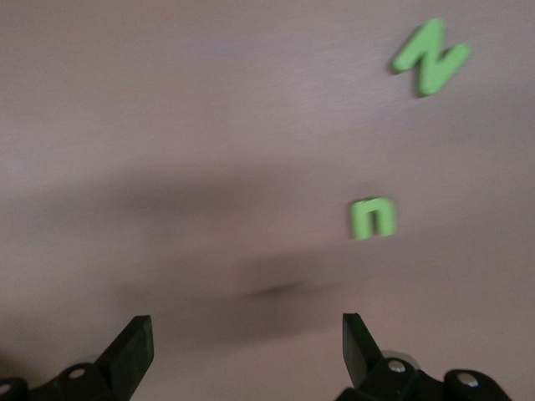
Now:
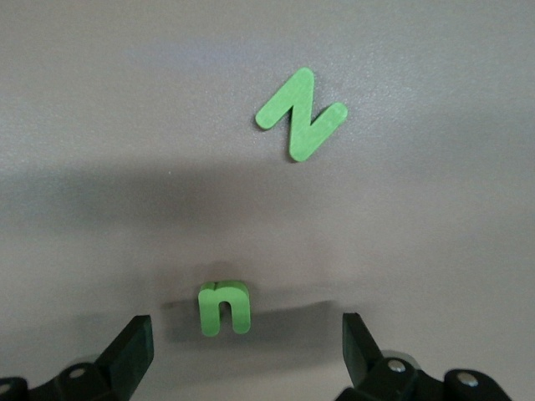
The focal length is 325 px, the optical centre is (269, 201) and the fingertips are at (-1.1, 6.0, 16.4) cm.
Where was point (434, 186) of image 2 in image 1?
out of view
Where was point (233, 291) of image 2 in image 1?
[381, 202]
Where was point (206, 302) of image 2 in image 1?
[361, 212]
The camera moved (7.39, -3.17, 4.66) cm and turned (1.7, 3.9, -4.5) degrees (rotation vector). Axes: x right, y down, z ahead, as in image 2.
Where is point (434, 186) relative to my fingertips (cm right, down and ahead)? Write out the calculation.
In image 1: out of view, so can't triangulate
Depth ≈ 15.3 cm
Right of the camera = (x - centre x) * depth / focal length = (434 - 269) * 15.3 / 325 = 7.8 cm
Down from the camera = (y - centre y) * depth / focal length = (186 - 201) * 15.3 / 325 = -0.7 cm
From the fingertips = (right, down, depth) - fingertips = (7.8, -0.7, 15.3) - (-1.1, 6.0, 16.4) = (8.9, -6.7, -1.1) cm
If I closed now, would that point be between the fingertips? no
